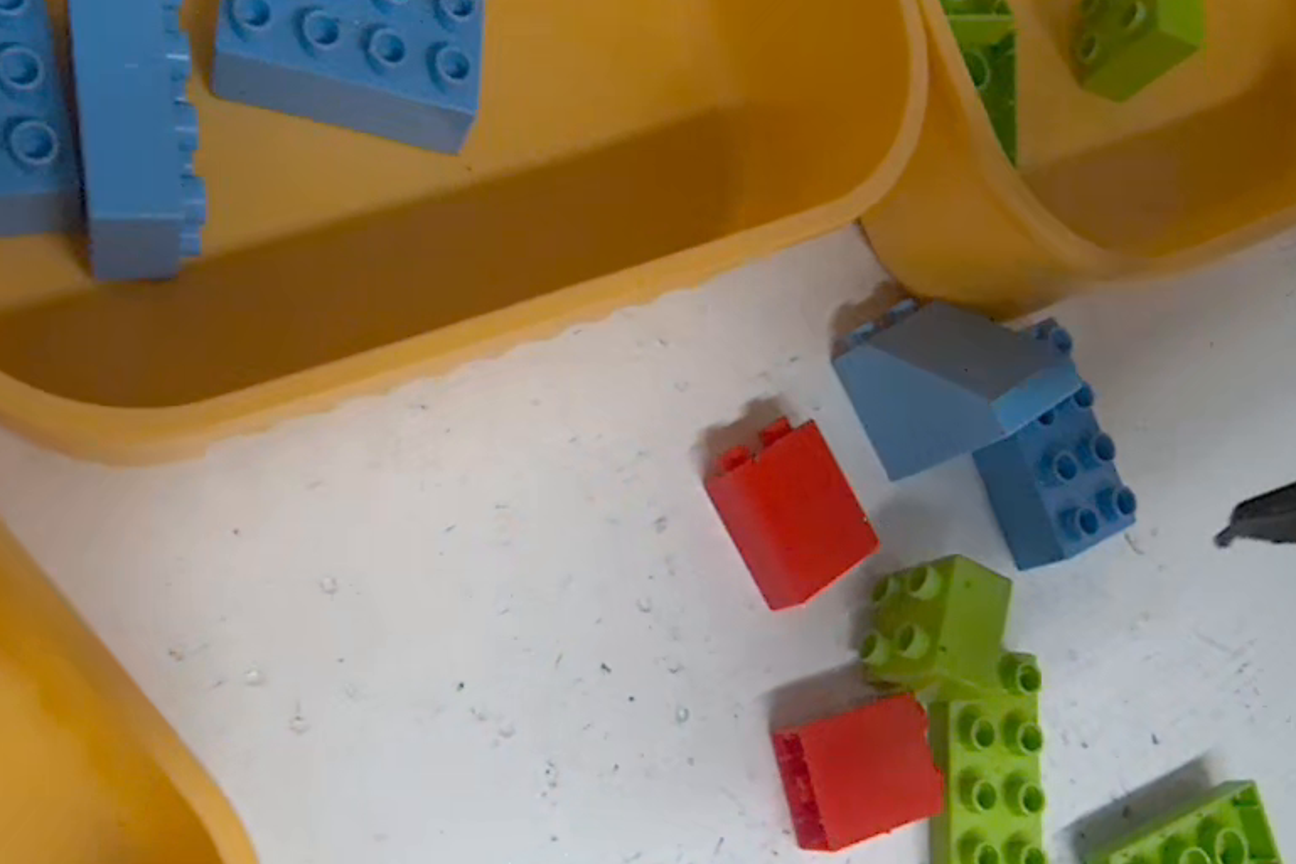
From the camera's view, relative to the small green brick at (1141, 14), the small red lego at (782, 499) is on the left.
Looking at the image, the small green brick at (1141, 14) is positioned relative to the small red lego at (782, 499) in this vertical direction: up.
